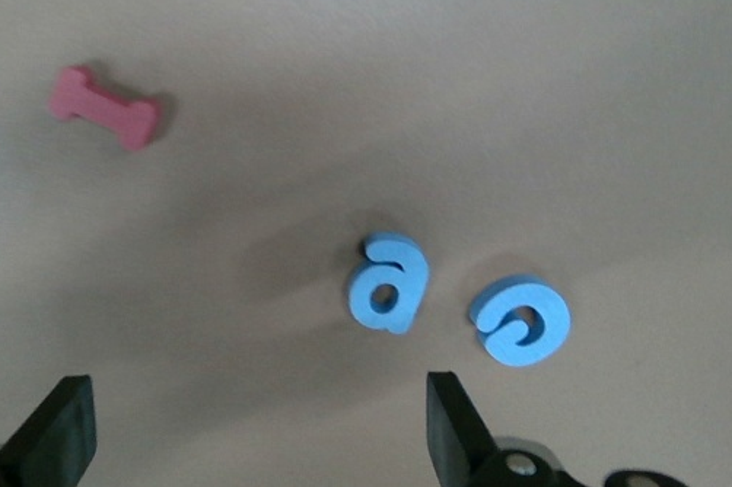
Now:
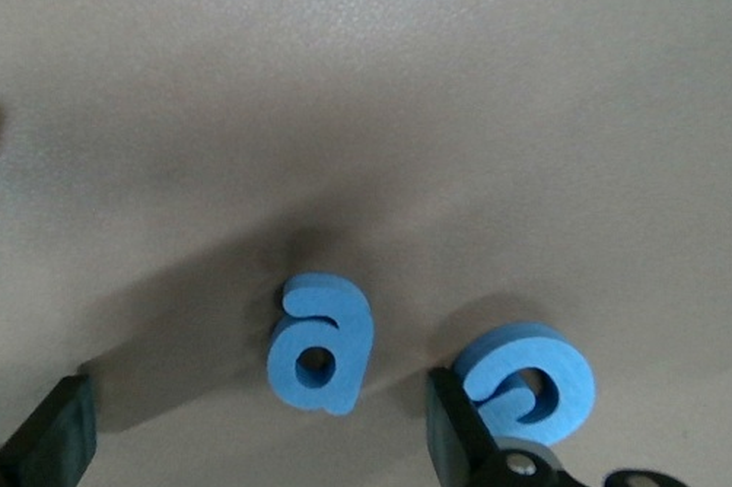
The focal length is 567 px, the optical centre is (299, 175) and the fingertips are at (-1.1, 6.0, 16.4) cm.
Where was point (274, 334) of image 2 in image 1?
[356, 273]
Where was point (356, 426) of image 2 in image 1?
[406, 344]
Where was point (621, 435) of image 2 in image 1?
[588, 359]
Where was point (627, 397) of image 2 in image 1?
[595, 332]
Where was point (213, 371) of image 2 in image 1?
[309, 298]
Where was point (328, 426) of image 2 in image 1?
[390, 341]
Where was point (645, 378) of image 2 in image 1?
[608, 319]
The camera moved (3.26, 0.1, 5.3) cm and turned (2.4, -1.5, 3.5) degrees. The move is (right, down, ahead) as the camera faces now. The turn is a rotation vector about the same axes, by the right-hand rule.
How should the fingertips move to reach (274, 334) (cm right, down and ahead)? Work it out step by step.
Same point in image 1: (356, 273)
Lens distortion: small
With the camera's turn undone = (356, 273) rotated by (-2.4, 1.5, -3.5) degrees = (378, 294)
Disparity in x = 378 - 274 = 104 px
Pixels from centre = 378 - 299 = 79 px
Depth = (focal length * move right - pixels from centre * move ahead) / disparity = (567 * 3.26 - 79 * 5.3) / 104 = (1848.42 - 418.7) / 104 = 1429.72 / 104 = 13.7 cm
Right of the camera = (x - centre x) * depth / focal length = (274 - 299) * 13.7 / 567 = -0.6 cm
Down from the camera = (y - centre y) * depth / focal length = (334 - 175) * 13.7 / 567 = 3.8 cm
From the fingertips = (right, down, depth) - fingertips = (-0.6, 3.8, 13.7) - (-1.1, 6.0, 16.4) = (0.5, -2.2, -2.7) cm
Between the fingers? no
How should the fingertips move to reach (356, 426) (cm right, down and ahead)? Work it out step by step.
Same point in image 1: (406, 344)
Lens distortion: small
With the camera's turn undone = (406, 344) rotated by (-2.4, 1.5, -3.5) degrees = (434, 364)
Disparity in x = 434 - 356 = 78 px
Pixels from centre = 434 - 299 = 135 px
Depth = (focal length * move right - pixels from centre * move ahead) / disparity = (567 * 3.26 - 135 * 5.3) / 78 = (1848.42 - 715.5) / 78 = 1132.92 / 78 = 14.5 cm
Right of the camera = (x - centre x) * depth / focal length = (356 - 299) * 14.5 / 567 = 1.5 cm
Down from the camera = (y - centre y) * depth / focal length = (426 - 175) * 14.5 / 567 = 6.4 cm
From the fingertips = (right, down, depth) - fingertips = (1.5, 6.4, 14.5) - (-1.1, 6.0, 16.4) = (2.6, 0.4, -1.9) cm
Between the fingers? maybe
